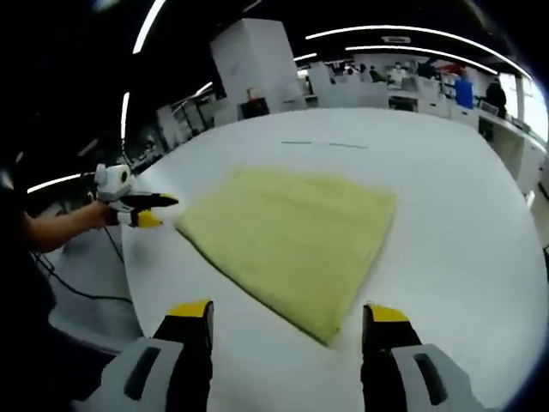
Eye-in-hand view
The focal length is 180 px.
Input: The spot at pixel (140, 266) nearer to the lens than the spot at pixel (350, 105)? True or false?
Output: True
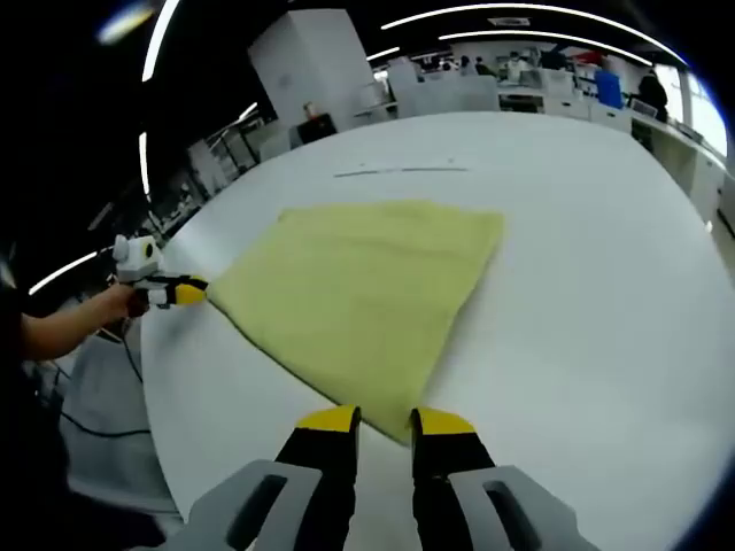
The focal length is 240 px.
Input: The spot at pixel (365, 331) nearer to the lens than the spot at pixel (488, 370)? True or false?
Output: False
